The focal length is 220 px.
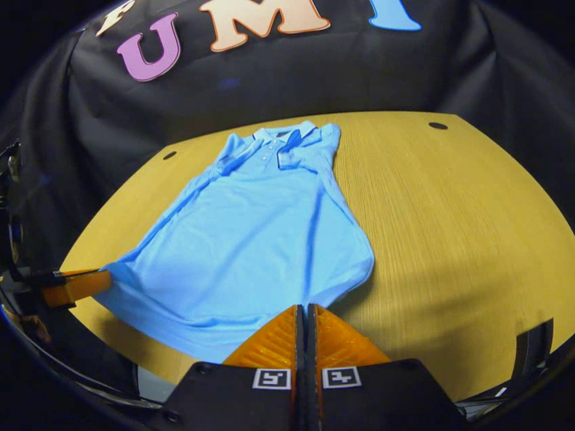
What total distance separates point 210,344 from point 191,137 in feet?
2.50

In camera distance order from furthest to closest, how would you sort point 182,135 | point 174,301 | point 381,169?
1. point 182,135
2. point 381,169
3. point 174,301

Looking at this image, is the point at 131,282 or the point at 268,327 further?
the point at 131,282

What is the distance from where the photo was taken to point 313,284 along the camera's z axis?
218 mm

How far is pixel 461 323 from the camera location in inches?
5.23

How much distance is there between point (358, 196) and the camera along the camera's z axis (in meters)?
0.30

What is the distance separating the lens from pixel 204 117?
2.106 feet

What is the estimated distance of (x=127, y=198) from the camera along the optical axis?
0.50m

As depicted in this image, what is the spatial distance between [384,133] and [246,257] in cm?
42.8

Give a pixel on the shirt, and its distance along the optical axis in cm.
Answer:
[256,239], 28.4 cm

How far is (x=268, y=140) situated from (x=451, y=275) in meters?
0.49

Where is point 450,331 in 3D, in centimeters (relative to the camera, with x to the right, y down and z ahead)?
(15.1, 12.6, 13.2)

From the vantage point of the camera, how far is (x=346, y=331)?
0.10 m

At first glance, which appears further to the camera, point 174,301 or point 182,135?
point 182,135

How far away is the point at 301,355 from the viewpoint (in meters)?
0.08

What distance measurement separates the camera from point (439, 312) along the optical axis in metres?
0.15

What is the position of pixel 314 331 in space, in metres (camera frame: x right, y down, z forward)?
(0.014, 0.073, 0.104)

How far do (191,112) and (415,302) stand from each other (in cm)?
81.2
